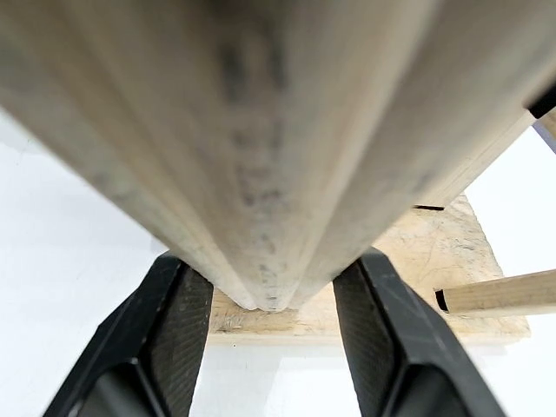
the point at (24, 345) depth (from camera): 6 inches
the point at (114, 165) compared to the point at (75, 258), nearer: The point at (114, 165)
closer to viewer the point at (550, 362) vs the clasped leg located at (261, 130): The clasped leg located at (261, 130)
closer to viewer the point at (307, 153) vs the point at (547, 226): The point at (307, 153)
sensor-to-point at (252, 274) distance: 3 inches
